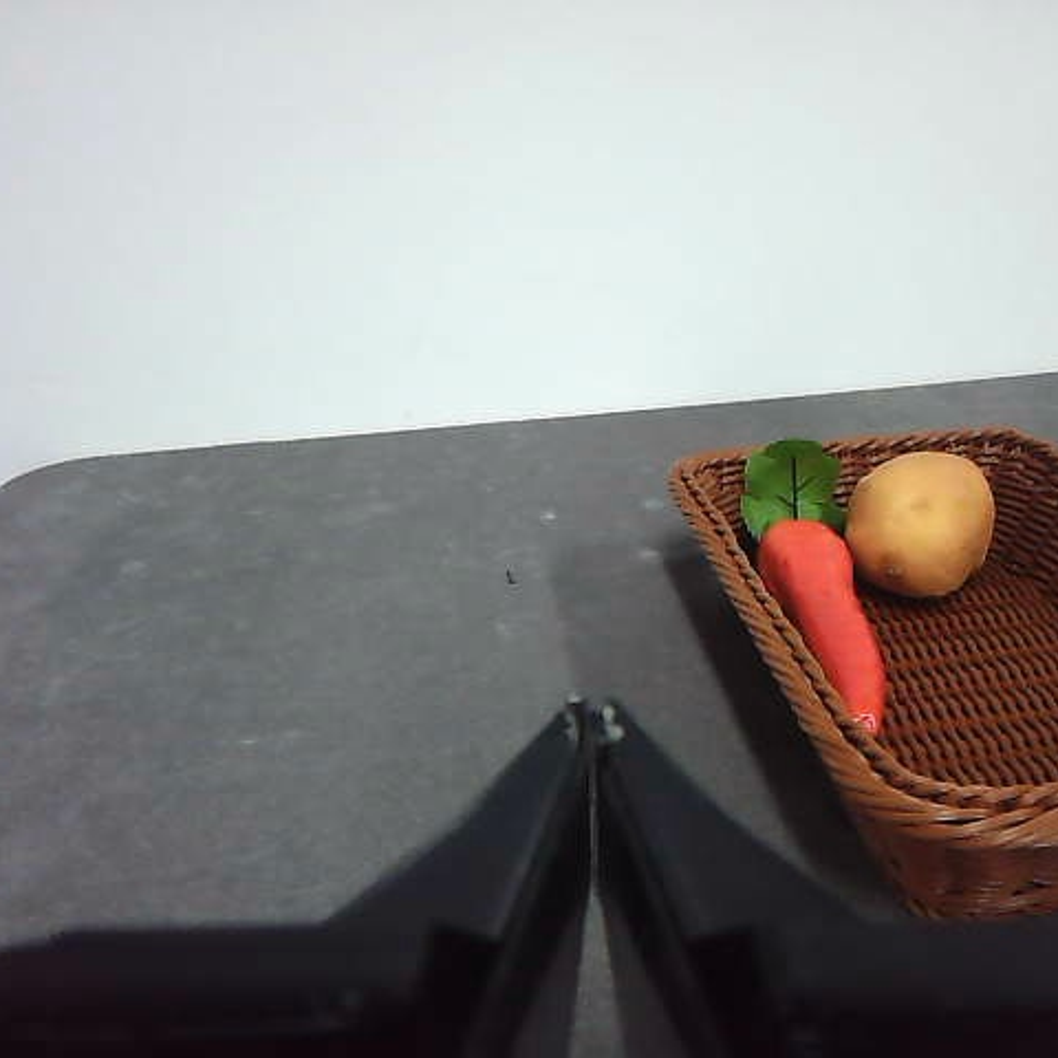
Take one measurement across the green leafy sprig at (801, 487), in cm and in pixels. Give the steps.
Real size ≈ 4.6 cm
Edge pixels: (740, 495), (837, 483)
Size in pixels = √((837 − 740)² + (495 − 483)²) = 98 px
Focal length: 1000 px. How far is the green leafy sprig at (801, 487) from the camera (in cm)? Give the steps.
Depth = focal length × real size / size in pixels = 1000 × 4.6 / 98 = 46.9 cm
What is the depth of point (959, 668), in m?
0.410
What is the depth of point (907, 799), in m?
0.260
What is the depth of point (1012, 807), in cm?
25.4
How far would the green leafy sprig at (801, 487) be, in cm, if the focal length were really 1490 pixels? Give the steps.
Depth = focal length × real size / size in pixels = 1490 × 4.6 / 98 = 69.9 cm
